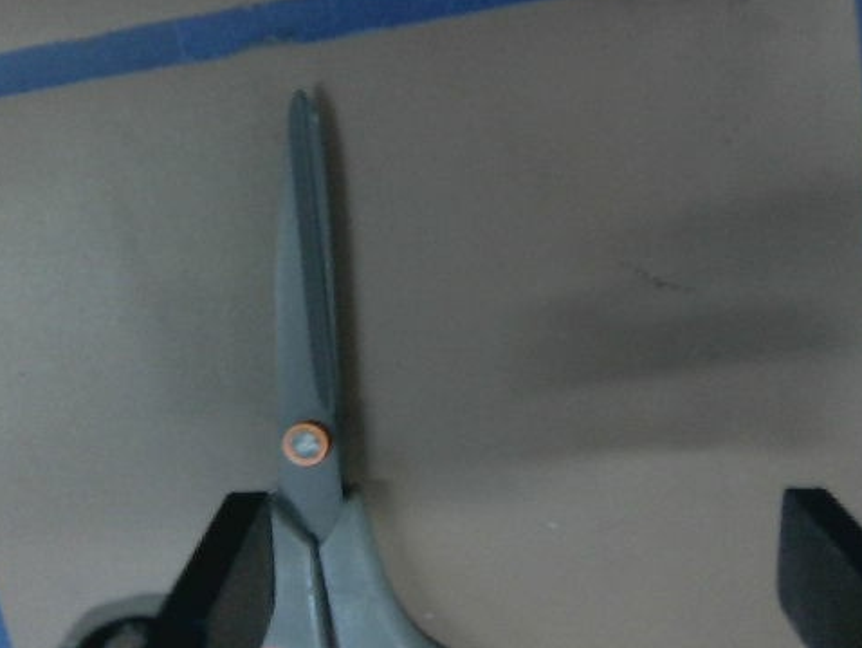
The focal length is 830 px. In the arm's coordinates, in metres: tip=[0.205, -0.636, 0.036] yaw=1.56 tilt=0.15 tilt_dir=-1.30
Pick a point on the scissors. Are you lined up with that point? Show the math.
Scissors: at (345, 634)
Spot straight below the gripper: (530, 499)
Offset right in the image ≈ -0.045 m
Offset up in the image ≈ -0.034 m
Image right, in the arm's axes = (cos(yaw), sin(yaw)) = (cos(1.56), sin(1.56)) = (0.011, 1.000)
Image up, in the arm's axes = (-sin(yaw), cos(yaw)) = (-1.000, 0.011)
Move = offset right · image right + offset up · image up = -0.045 · (0.011, 1.000) + (-0.034) · (-1.000, 0.011) = (0.034, -0.045) m
New position = tip + move = (0.205, -0.636) + (0.034, -0.045) = (0.239, -0.681) m
Distance to move = √(0.034² + (-0.045)²) = 0.056 m
Lined up (within 0.02 m)? 0.056 ≥ 0.02, so no
